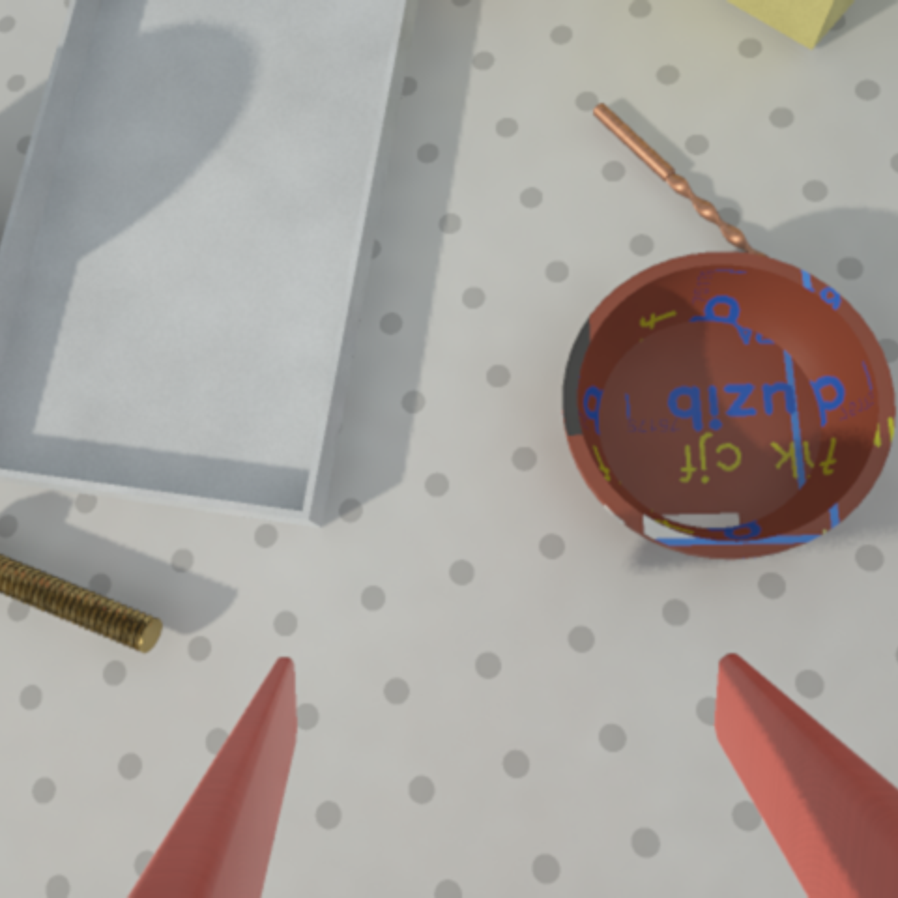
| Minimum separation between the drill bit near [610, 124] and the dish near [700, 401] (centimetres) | 1 |
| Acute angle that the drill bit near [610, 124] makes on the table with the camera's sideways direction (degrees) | 51 |
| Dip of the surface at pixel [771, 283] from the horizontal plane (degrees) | 85 |
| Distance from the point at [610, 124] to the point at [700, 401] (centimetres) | 7 |
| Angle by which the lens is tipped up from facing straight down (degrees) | 15 |
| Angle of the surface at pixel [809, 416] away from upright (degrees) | 90 |
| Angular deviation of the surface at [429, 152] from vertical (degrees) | 90 |
